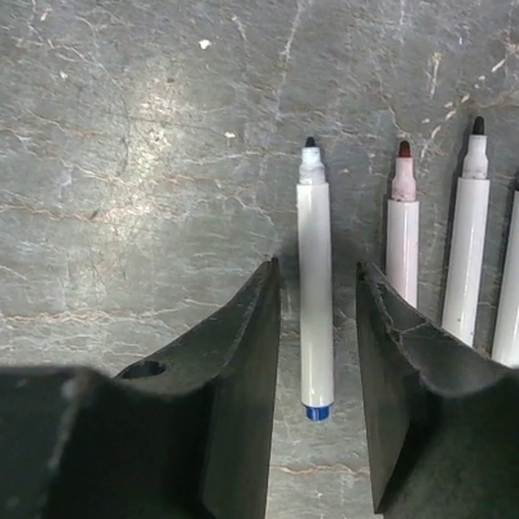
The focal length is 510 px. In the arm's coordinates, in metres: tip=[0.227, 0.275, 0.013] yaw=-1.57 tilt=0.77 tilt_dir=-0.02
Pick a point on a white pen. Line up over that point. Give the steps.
White pen: at (312, 190)
Going straight down, the gripper lands at: (318, 278)
Error right in the picture ≈ -0.001 m
Error up in the picture ≈ 0.026 m
Picture right, in the arm's axes = (cos(yaw), sin(yaw)) = (cos(-1.57), sin(-1.57)) = (0.001, -1.000)
Picture up, in the arm's axes = (-sin(yaw), cos(yaw)) = (1.000, 0.001)
Move = error right × picture right + error up × picture up = -0.001 × (0.001, -1.000) + 0.026 × (1.000, 0.001) = (0.026, 0.001) m
New position = tip + move = (0.227, 0.275) + (0.026, 0.001) = (0.253, 0.276) m
Length of the move = √(0.026² + 0.001²) = 0.026 m
Lined up before the move (within 0.02 m)? 0.026 ≥ 0.02, so no
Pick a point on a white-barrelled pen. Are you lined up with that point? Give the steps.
White-barrelled pen: at (404, 206)
Going straight down, the gripper lands at: (318, 278)
Error right in the picture ≈ 0.024 m
Error up in the picture ≈ 0.021 m
Picture right, in the arm's axes = (cos(yaw), sin(yaw)) = (cos(-1.57), sin(-1.57)) = (0.001, -1.000)
Picture up, in the arm's axes = (-sin(yaw), cos(yaw)) = (1.000, 0.001)
Move = error right × picture right + error up × picture up = 0.024 × (0.001, -1.000) + 0.021 × (1.000, 0.001) = (0.021, -0.024) m
New position = tip + move = (0.227, 0.275) + (0.021, -0.024) = (0.248, 0.251) m
Length of the move = √(0.021² + (-0.024)²) = 0.032 m
Lined up (within 0.02 m)? 0.032 ≥ 0.02, so no
